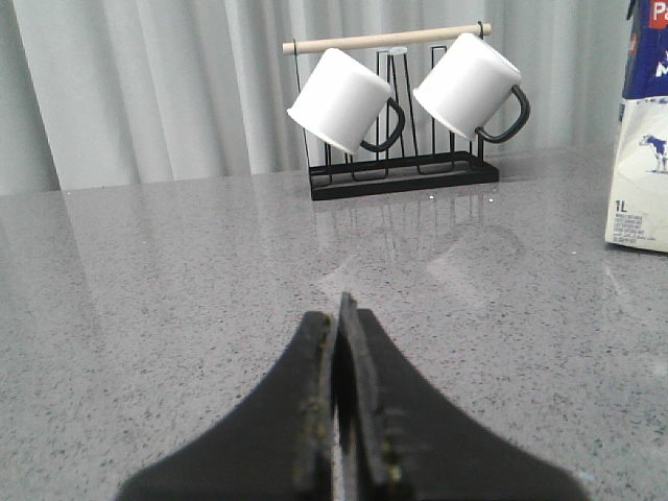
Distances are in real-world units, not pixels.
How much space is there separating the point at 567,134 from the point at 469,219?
381mm

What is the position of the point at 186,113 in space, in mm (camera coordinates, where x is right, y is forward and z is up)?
(-219, 759, 168)

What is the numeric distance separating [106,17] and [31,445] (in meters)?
0.658

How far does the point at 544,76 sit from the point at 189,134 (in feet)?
1.763

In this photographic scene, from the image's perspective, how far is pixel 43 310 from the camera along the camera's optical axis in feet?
1.299

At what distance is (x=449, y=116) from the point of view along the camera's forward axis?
562mm

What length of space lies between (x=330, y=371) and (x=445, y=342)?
0.220 m

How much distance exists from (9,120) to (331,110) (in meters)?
0.523

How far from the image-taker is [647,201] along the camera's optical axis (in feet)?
1.219

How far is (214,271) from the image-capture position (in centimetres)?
43.6

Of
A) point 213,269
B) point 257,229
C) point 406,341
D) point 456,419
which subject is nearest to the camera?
point 456,419

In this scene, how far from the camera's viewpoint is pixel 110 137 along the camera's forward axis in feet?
2.553

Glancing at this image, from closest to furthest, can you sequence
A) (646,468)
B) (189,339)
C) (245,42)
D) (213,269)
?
(646,468) < (189,339) < (213,269) < (245,42)

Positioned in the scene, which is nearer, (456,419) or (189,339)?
(456,419)

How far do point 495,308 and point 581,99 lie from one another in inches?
22.86

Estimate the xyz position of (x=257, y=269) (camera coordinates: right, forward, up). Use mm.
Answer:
(-66, 432, -36)

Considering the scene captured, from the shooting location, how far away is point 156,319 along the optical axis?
14.31 inches

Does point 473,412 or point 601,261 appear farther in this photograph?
point 601,261

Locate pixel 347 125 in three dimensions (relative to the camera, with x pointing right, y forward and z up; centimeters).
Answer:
(1.3, 55.1, 11.0)

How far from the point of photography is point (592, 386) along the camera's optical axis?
25.2 cm

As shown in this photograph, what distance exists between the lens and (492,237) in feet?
1.474

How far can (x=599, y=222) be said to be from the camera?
0.456 metres

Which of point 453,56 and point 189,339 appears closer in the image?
point 189,339
